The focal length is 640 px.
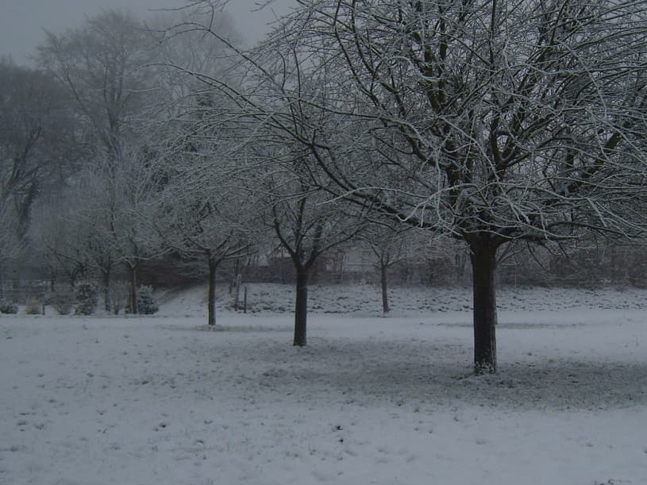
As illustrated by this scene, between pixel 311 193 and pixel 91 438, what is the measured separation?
4448 millimetres

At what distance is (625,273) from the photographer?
99.3 feet

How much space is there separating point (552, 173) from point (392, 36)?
7.81 ft

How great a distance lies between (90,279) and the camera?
3036 cm

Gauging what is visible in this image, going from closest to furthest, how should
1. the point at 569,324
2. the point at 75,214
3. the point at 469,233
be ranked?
the point at 469,233 → the point at 569,324 → the point at 75,214

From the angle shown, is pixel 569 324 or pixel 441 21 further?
pixel 569 324

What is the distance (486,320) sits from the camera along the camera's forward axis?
27.9 feet

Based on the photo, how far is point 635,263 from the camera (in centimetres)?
3015

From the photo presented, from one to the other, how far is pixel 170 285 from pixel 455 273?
13.5 meters

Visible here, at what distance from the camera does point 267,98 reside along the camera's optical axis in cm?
829

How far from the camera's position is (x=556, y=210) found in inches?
276

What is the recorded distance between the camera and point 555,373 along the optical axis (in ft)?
29.5

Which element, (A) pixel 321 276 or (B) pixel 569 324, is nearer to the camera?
(B) pixel 569 324

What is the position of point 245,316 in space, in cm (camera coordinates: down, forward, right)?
(283, 2428, -293)

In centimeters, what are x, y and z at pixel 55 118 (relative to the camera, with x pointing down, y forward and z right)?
(-612, 3332, -1334)

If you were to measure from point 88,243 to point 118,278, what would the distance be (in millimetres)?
8049

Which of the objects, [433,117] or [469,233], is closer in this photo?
[433,117]

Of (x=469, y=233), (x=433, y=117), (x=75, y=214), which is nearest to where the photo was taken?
(x=433, y=117)

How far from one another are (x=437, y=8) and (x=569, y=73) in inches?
65.0

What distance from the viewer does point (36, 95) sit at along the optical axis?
1295 inches

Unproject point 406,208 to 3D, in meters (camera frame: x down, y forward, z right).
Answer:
(-0.42, 7.97, 1.04)

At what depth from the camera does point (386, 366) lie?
10.0m

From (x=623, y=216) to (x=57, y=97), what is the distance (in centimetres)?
3152
